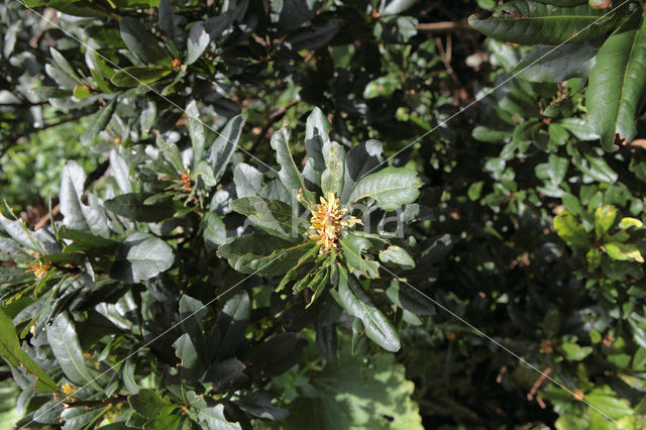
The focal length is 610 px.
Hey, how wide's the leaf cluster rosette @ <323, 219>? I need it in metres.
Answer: 0.137 metres
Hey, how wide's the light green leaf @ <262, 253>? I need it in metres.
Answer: 0.032 metres
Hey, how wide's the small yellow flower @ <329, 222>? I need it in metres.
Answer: 0.042 metres
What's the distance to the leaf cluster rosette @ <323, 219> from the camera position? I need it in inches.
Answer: 19.3 inches
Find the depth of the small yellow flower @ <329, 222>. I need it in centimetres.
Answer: 48.5 centimetres
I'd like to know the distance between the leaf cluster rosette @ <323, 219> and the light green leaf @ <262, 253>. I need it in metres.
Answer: 0.056 metres
